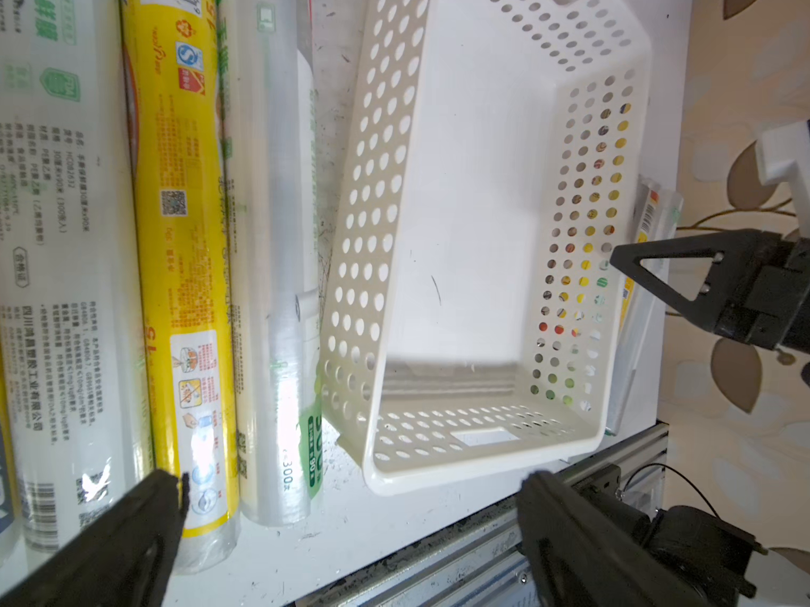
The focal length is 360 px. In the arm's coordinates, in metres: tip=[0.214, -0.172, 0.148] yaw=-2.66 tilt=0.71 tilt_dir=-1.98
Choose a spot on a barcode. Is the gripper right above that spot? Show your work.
Barcode: pixel (36, 492)
Going straight down, the gripper lands at: (238, 383)
Error right in the picture ≈ -0.080 m
Error up in the picture ≈ -0.025 m
Picture right, in the arm's axes = (cos(yaw), sin(yaw)) = (cos(-2.66), sin(-2.66)) = (-0.886, -0.463)
Picture up, in the arm's axes = (-sin(yaw), cos(yaw)) = (0.463, -0.886)
Move = error right * picture right + error up * picture up = -0.080 * (-0.886, -0.463) + (-0.025) * (0.463, -0.886) = (0.059, 0.059) m
Goal = tip + move = (0.214, -0.172) + (0.059, 0.059) = (0.273, -0.113) m
Distance to move = sqrt(0.059^2 + 0.059^2) = 0.083 m
Lined up (within 0.02 m)? 0.083 >= 0.02, so no
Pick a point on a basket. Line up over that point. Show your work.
Basket: pixel (472, 313)
Going straight down, the gripper lands at: (238, 383)
Error right in the picture ≈ 0.220 m
Error up in the picture ≈ 0.017 m
Picture right, in the arm's axes = (cos(yaw), sin(yaw)) = (cos(-2.66), sin(-2.66)) = (-0.886, -0.463)
Picture up, in the arm's axes = (-sin(yaw), cos(yaw)) = (0.463, -0.886)
Move = error right * picture right + error up * picture up = 0.220 * (-0.886, -0.463) + 0.017 * (0.463, -0.886) = (-0.187, -0.117) m
Goal = tip + move = (0.214, -0.172) + (-0.187, -0.117) = (0.027, -0.289) m
Distance to move = sqrt((-0.187)^2 + (-0.117)^2) = 0.221 m
Lined up before moving (within 0.02 m)? 0.221 >= 0.02, so no
